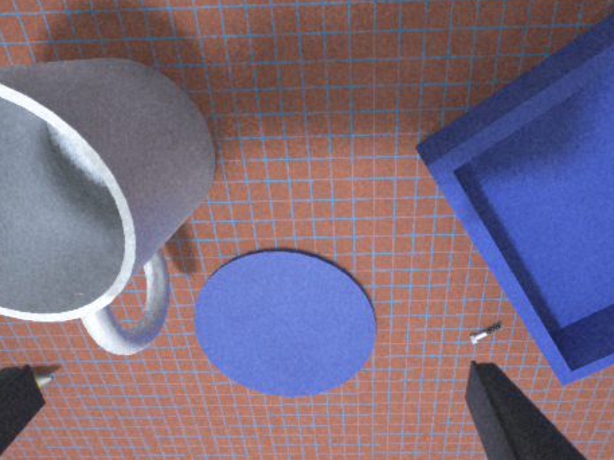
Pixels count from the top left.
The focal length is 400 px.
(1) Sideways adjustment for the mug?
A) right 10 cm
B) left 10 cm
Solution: B) left 10 cm
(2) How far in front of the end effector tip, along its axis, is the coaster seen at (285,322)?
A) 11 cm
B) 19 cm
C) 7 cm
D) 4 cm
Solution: A) 11 cm
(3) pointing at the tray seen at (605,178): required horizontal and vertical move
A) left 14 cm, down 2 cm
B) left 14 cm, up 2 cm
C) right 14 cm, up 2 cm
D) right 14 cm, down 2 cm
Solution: C) right 14 cm, up 2 cm
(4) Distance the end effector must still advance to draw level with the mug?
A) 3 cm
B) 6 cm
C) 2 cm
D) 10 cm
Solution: D) 10 cm
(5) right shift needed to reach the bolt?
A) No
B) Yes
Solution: B) Yes
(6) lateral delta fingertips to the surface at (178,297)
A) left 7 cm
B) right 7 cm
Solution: A) left 7 cm
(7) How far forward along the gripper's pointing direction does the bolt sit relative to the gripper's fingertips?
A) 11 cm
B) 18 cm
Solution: A) 11 cm
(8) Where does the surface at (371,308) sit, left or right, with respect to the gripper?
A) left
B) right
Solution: B) right
